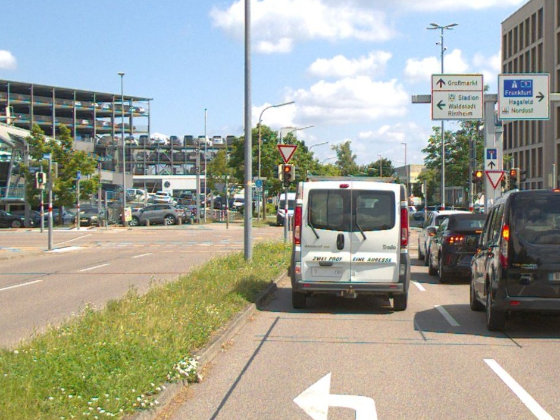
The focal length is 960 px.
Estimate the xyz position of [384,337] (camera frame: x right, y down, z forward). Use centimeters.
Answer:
(129, 150, 1177)

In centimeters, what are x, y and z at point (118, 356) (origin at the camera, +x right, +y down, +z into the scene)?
(-130, 113, 790)

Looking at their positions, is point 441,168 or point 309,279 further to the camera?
point 441,168

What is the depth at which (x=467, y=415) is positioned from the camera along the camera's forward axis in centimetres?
727

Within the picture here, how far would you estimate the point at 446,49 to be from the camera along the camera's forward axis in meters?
69.2

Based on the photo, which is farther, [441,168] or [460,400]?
[441,168]

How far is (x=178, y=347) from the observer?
366 inches

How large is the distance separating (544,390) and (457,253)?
12.7m

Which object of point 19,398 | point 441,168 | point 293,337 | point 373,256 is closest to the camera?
point 19,398

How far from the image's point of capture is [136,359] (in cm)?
823

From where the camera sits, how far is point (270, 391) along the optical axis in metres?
8.36

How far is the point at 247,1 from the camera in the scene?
22961 mm

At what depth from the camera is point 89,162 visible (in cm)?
6766

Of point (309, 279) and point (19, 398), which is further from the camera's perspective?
point (309, 279)

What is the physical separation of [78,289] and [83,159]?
48.3 m

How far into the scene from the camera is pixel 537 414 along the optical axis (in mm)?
7388

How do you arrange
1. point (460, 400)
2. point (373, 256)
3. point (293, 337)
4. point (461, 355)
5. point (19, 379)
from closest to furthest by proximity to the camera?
point (19, 379), point (460, 400), point (461, 355), point (293, 337), point (373, 256)

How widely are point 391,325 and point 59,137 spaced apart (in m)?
57.8

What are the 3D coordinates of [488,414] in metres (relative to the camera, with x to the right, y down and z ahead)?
(1.61, 1.51, 7.32)

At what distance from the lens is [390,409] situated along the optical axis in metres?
7.46

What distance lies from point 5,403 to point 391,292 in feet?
30.1

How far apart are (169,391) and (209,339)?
101 inches

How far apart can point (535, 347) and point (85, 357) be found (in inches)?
213
